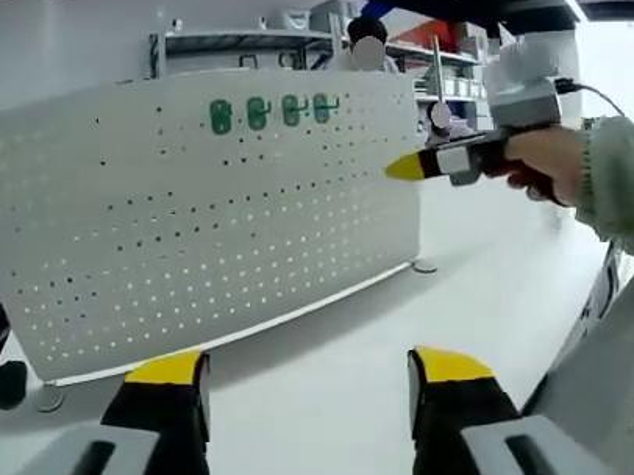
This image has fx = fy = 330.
Question: Let me know the depth of the surface at 402,219. I need it in meters.
Answer: 0.609

Question: Let me know the depth of the surface at 114,13. I need it in meters.
Answer: 1.926

Question: Let me know the depth of the surface at 369,77. I need it in meters.
Answer: 0.489

Question: Let me know the depth of the surface at 503,150. I need it in meters.
Answer: 0.240

Question: Let me know the depth of the surface at 105,305. I need it in meters.
Answer: 0.353

